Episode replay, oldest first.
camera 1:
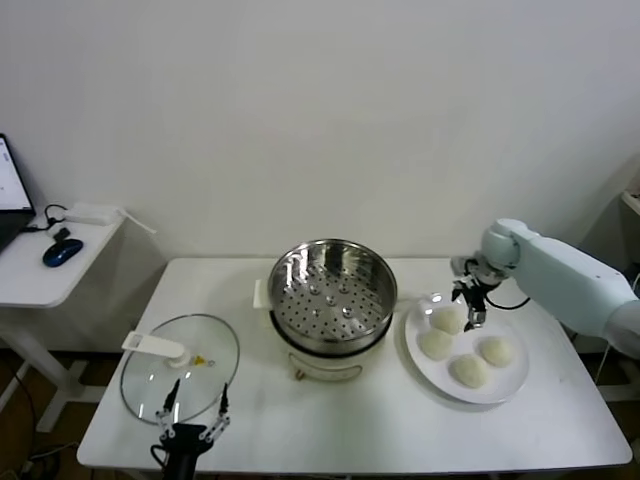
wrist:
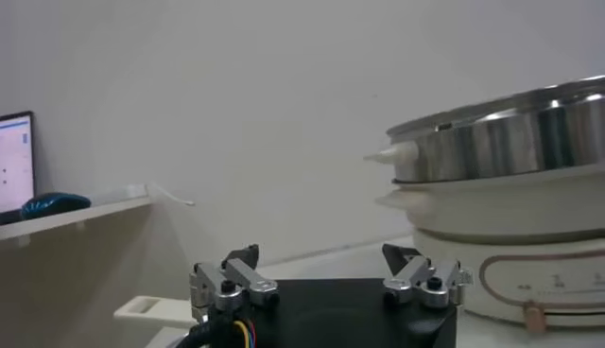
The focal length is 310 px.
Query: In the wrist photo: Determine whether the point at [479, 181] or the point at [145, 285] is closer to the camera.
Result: point at [479, 181]
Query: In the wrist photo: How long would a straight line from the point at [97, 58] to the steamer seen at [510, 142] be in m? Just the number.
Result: 0.881
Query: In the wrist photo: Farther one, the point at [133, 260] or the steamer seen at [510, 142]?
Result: point at [133, 260]
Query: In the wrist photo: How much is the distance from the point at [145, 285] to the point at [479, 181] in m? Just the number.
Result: 0.783
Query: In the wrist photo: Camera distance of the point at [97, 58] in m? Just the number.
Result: 0.759
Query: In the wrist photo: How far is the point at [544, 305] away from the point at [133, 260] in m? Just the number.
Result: 0.816
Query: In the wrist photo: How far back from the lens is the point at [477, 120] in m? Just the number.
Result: 0.307
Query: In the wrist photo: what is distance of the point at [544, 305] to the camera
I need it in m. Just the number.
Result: 0.289
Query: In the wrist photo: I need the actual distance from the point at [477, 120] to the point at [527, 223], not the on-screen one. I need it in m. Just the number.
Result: 0.108
